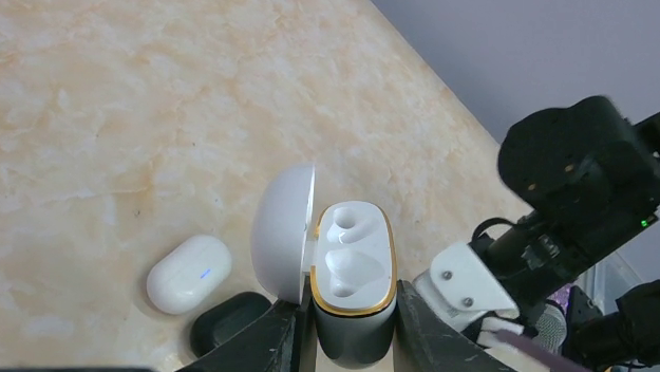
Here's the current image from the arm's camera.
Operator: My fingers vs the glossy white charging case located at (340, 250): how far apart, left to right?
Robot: It's 0.3 centimeters to the left.
